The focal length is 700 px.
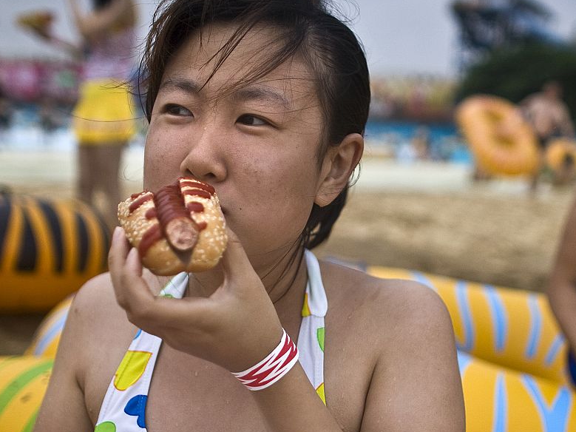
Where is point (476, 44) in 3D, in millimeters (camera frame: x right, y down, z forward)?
(12556, -11291, 47650)

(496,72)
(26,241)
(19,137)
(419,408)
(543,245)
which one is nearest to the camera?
(419,408)

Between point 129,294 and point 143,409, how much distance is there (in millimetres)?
387

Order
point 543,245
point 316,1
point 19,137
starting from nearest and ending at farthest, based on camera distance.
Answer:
point 316,1 → point 543,245 → point 19,137

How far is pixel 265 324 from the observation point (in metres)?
0.92

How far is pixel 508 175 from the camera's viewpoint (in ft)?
48.0

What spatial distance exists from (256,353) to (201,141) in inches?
14.3

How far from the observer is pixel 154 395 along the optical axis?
4.03ft

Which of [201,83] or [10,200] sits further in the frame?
[10,200]

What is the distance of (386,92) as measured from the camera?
113ft

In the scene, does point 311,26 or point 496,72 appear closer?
point 311,26

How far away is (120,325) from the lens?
134 cm

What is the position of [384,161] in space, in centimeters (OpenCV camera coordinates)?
(294, -163, 2162)

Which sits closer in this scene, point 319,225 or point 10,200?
point 319,225

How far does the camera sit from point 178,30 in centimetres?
126

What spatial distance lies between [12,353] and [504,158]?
12443 millimetres

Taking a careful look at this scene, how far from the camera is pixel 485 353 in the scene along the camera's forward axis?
3.28 metres

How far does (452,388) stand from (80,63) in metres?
5.29

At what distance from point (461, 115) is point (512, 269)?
10296 millimetres

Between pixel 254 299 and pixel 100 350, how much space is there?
530 mm

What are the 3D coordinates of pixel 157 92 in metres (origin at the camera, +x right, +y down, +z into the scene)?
(-0.24, -0.23, 1.34)

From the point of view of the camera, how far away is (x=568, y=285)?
8.15 ft

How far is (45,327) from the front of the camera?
2.93 meters
